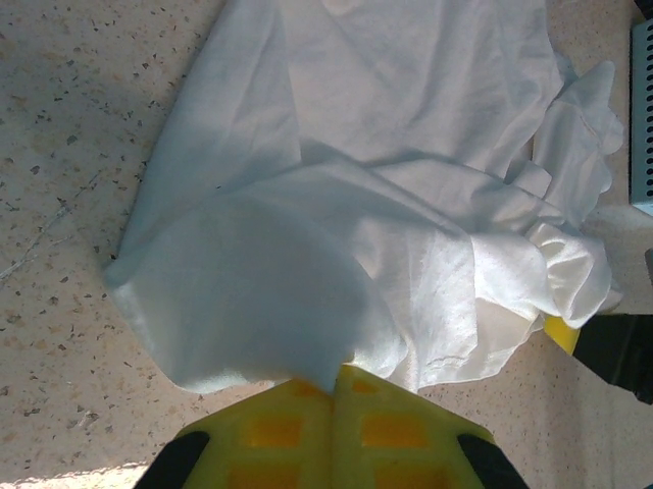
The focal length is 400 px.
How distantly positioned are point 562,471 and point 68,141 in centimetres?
51.1

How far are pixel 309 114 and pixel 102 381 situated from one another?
0.17 m

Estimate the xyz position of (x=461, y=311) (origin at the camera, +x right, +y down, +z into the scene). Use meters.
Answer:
(0.082, 0.041, 0.242)

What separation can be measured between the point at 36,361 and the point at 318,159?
16.6 cm

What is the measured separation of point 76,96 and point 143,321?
0.329ft

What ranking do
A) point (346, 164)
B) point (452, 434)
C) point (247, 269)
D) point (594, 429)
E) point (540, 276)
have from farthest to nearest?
point (594, 429)
point (540, 276)
point (346, 164)
point (247, 269)
point (452, 434)

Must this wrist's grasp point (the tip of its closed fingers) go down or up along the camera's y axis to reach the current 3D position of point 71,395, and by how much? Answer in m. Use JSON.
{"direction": "down", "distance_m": 0.029}

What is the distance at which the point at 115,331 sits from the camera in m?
0.17

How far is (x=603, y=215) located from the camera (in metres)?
0.49

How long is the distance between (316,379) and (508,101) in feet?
1.08

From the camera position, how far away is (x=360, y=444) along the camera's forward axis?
0.202ft

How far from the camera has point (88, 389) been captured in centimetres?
16.6

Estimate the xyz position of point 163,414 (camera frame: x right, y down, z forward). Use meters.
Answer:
(-0.076, 0.079, 0.183)

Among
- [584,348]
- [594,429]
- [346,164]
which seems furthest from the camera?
[594,429]

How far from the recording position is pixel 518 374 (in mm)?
364

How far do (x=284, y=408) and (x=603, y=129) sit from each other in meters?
0.44

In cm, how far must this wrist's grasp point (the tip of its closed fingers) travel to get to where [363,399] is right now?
2.0

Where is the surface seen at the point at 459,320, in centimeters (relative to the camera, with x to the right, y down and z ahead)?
(8.2, 4.7, 24.3)

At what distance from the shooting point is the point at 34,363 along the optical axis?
0.16m

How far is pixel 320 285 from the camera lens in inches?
4.81

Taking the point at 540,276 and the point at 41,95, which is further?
the point at 540,276

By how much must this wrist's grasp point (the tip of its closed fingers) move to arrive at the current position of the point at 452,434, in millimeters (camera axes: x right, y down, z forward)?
(19, -4, -30)

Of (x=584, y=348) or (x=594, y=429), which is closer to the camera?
(x=584, y=348)

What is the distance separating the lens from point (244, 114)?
0.21 meters

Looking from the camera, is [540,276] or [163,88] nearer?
[163,88]

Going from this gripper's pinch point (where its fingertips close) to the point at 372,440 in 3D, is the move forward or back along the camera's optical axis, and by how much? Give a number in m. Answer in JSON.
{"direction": "back", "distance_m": 0.023}

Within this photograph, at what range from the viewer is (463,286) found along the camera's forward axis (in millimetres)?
236
